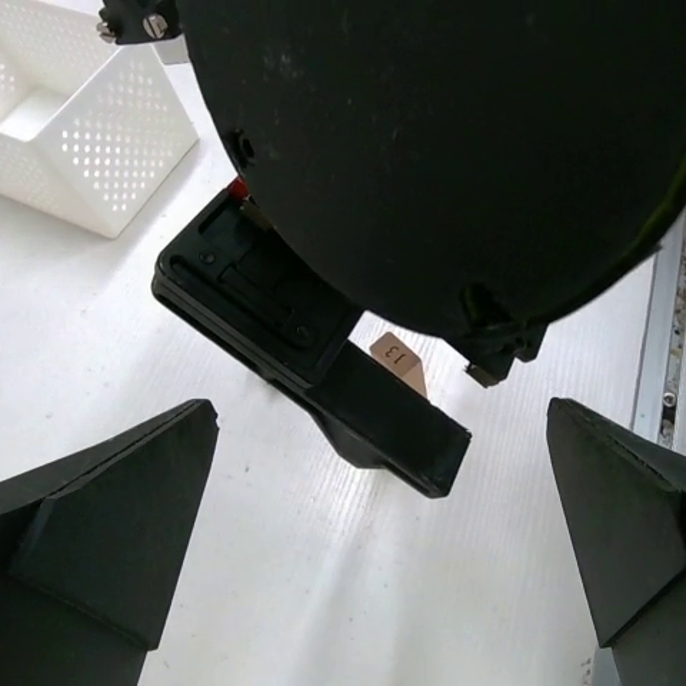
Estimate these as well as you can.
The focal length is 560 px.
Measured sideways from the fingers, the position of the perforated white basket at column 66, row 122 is 21.0 centimeters to the left.
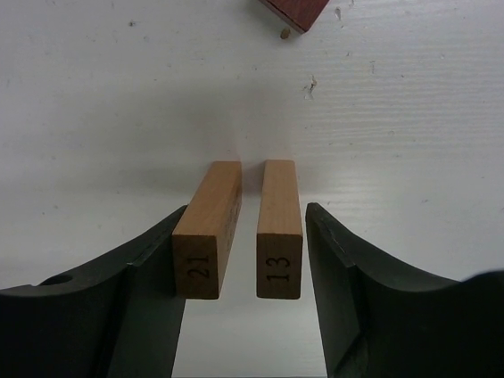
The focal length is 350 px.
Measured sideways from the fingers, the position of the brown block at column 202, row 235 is 1.3 centimeters to the left.
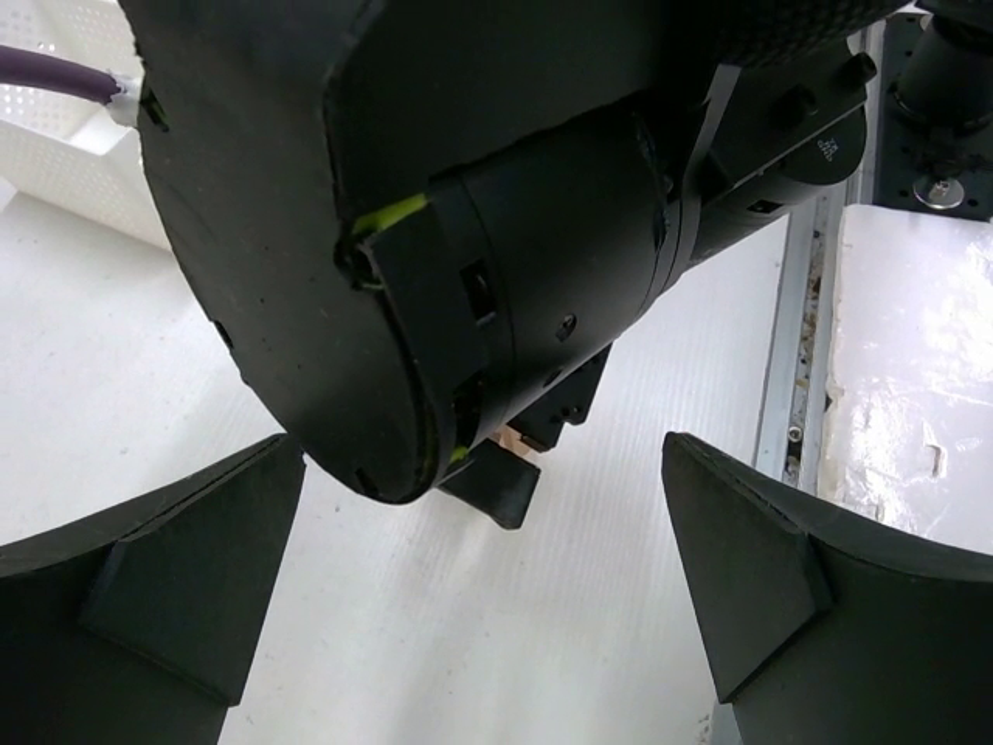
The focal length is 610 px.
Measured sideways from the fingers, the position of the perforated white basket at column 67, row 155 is 26.3 centimeters to the left.
